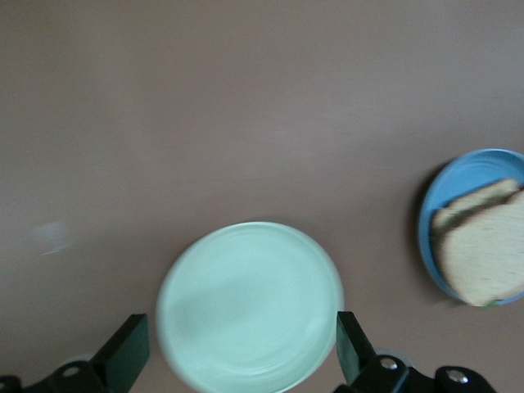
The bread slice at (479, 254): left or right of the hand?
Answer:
right
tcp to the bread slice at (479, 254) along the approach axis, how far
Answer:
~9.4 inches
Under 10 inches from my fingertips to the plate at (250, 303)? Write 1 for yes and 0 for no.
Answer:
1
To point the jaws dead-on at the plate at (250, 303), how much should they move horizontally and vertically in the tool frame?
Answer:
left 0.3 inches, then down 2.9 inches
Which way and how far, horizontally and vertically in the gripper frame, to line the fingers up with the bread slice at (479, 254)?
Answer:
right 11.3 inches, then down 1.1 inches
